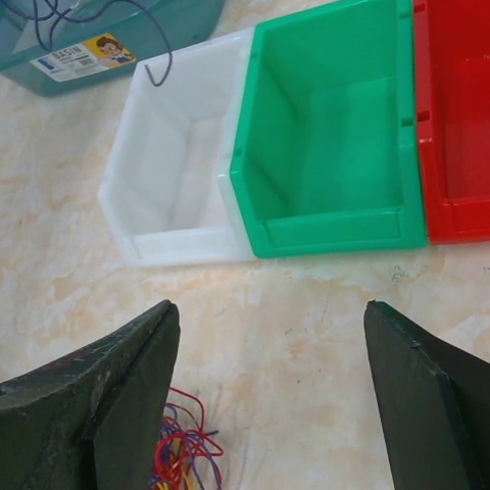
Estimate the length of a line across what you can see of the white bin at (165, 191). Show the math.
True size: about 18.3 cm
Edges: (176, 51), (176, 264)
Size in the image = 264 - 51 = 213 px
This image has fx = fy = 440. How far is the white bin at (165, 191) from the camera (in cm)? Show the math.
Distance = focal length * true size / size in the image = 440 * 18.3 / 213 = 37.8 cm
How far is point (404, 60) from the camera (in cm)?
27.6
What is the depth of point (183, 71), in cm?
38.7
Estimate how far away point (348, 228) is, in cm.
28.8
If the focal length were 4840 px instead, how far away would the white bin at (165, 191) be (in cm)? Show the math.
Distance = focal length * true size / size in the image = 4840 * 18.3 / 213 = 415.8 cm
